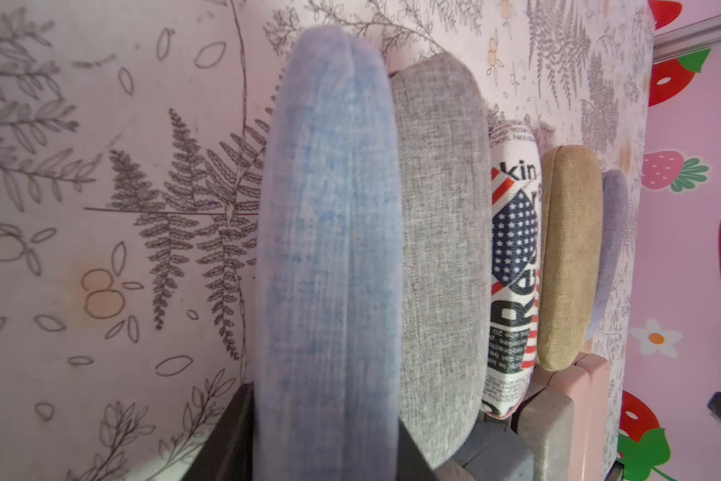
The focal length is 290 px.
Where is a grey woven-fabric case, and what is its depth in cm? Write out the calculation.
Position in the image: (440, 256)
Edges: (439, 54), (450, 456)
Size in pixels = sqrt((450 - 439)^2 + (456 - 54)^2) = 402 px
Physical size: about 15.9 cm
Distance = focal length * physical size / size in pixels = 290 * 15.9 / 402 = 11.5 cm
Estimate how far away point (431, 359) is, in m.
0.114
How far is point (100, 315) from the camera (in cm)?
8.0
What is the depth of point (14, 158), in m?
0.069
